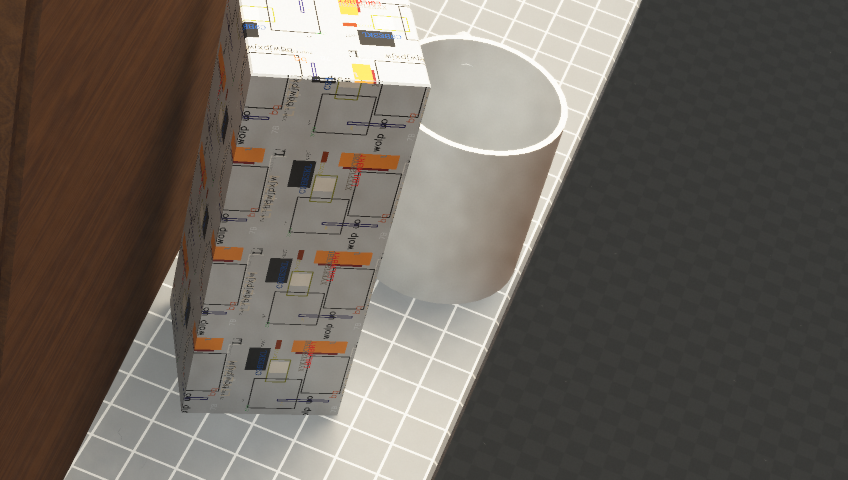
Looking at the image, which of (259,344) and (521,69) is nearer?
(259,344)

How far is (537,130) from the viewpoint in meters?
0.975

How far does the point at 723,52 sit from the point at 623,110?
20.6cm

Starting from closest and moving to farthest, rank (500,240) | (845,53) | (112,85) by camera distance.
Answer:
(112,85), (500,240), (845,53)

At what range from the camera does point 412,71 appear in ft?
2.560

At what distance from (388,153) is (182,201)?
157 millimetres

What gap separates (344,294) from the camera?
0.851 metres

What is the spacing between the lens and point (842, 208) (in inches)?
92.29

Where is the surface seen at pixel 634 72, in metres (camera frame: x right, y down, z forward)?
(0.255, -0.203, 2.447)

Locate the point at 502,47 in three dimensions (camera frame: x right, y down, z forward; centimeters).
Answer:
(3.8, -9.2, 96.9)

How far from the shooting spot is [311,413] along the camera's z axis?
90.2 cm

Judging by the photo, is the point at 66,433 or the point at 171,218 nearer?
the point at 66,433

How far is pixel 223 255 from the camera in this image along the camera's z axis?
82.3 cm

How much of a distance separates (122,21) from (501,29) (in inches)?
19.77

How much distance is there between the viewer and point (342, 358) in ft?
2.884

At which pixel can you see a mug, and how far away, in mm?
[470,189], 923 mm

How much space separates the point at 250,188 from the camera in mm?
799

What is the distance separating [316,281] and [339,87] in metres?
0.106
